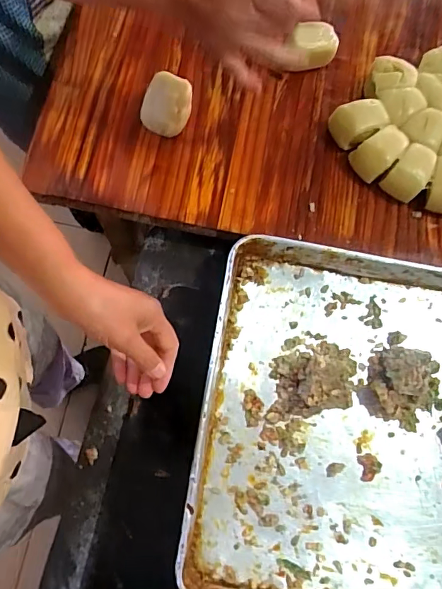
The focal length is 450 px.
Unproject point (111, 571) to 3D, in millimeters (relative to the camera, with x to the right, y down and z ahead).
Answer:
(-121, 306, 495)

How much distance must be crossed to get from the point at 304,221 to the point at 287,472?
303mm

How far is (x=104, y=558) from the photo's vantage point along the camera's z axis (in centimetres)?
50.0

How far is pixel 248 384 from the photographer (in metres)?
0.55

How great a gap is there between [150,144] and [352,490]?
1.626 ft

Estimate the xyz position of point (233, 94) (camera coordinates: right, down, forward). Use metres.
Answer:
(0.017, -0.267, 0.606)

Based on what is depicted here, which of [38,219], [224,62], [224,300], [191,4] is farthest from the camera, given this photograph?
[224,300]

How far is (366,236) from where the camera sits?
57.2 centimetres

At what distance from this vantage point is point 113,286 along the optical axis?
0.38m

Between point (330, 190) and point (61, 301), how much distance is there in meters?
0.37

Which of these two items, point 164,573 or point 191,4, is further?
point 164,573

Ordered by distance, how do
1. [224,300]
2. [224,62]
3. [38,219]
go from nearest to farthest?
[38,219]
[224,62]
[224,300]

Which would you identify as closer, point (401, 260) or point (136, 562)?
point (136, 562)

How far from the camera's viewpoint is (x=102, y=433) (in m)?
0.54

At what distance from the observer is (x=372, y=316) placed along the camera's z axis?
578 millimetres

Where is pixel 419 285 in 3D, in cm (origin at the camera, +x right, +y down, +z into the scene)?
(25.4, -1.1, 58.0)

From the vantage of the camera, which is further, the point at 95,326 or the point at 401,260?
the point at 401,260

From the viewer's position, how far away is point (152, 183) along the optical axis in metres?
0.57

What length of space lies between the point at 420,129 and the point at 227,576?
1.883ft

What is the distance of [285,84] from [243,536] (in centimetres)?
57.6

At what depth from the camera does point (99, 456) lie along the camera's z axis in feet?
1.75

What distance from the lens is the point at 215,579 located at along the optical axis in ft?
1.59

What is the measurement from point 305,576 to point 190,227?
423 mm
